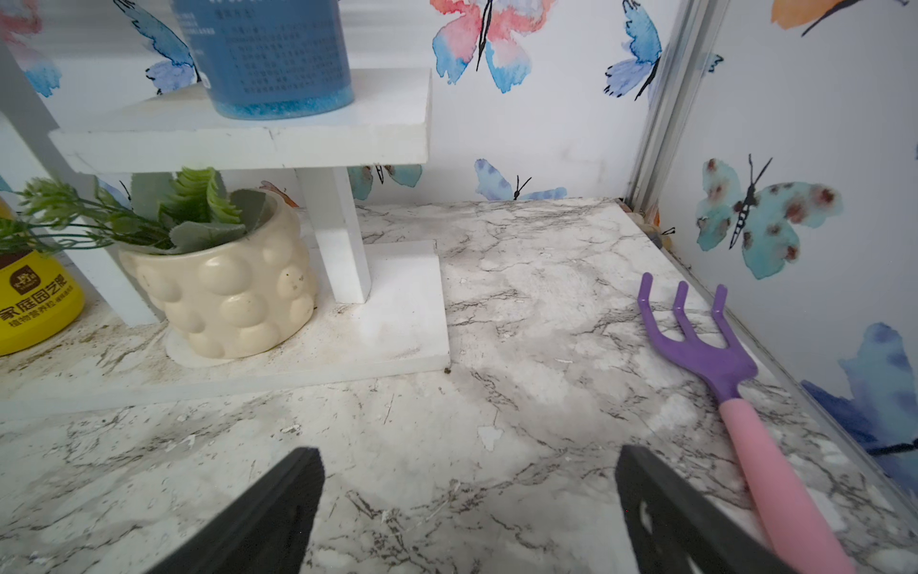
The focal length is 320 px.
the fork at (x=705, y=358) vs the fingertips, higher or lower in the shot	higher
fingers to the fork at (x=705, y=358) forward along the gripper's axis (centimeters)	12.6
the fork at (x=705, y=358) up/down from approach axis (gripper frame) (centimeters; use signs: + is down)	6.1
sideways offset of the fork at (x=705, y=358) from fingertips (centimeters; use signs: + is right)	17.7
